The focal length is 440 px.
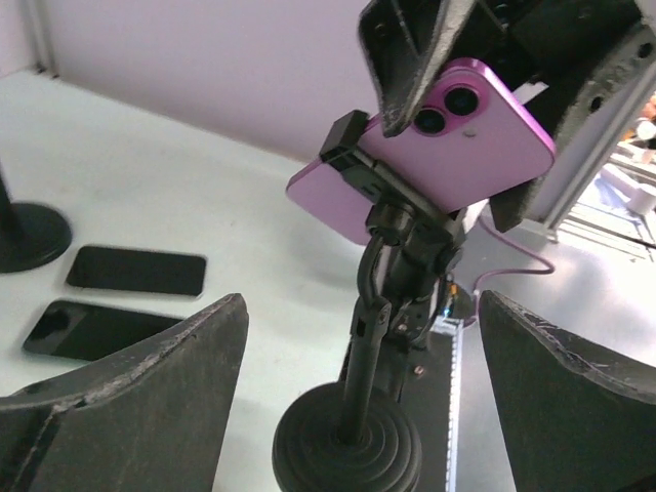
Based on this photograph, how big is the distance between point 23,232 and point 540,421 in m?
0.604

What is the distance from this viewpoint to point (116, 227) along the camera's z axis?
1.957 ft

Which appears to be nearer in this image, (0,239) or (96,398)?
(96,398)

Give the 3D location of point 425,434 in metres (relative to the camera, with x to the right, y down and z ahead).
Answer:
(0.105, 0.201, 0.460)

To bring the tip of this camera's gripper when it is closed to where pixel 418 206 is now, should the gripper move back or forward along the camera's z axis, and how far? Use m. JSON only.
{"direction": "forward", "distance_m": 0.075}

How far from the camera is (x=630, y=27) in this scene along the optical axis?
204 mm

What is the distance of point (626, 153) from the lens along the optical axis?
1.088 meters

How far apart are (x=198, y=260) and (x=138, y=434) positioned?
19.98 inches

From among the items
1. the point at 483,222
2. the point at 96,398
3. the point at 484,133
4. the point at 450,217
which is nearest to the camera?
the point at 96,398

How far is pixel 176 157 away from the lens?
28.99 inches

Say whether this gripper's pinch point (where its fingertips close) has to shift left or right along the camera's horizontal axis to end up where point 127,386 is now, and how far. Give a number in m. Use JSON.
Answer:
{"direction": "left", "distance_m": 0.045}

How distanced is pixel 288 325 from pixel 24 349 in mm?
261

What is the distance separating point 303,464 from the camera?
0.319m

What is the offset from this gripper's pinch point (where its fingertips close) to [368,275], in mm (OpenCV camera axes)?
(12, -2, 92)

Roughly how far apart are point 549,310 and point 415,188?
52.3 cm

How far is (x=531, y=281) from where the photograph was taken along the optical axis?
0.683 m

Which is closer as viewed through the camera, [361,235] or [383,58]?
[383,58]

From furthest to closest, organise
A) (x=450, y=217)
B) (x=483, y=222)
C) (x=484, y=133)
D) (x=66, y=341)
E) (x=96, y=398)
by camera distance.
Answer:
(x=483, y=222) → (x=66, y=341) → (x=450, y=217) → (x=484, y=133) → (x=96, y=398)

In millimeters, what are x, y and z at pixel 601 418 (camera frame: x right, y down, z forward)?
(44, 28, 67)

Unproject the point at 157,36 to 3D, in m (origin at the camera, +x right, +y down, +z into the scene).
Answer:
(-0.300, -0.372, 0.806)

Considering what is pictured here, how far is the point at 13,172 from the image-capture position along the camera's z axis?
634 mm

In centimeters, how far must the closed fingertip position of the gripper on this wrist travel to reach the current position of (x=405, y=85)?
9.4

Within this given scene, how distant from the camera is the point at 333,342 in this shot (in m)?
0.530

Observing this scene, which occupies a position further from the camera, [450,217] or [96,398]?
[450,217]

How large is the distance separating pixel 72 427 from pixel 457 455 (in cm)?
46.5

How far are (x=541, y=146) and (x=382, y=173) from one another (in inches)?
2.89

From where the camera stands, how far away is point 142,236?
0.593m
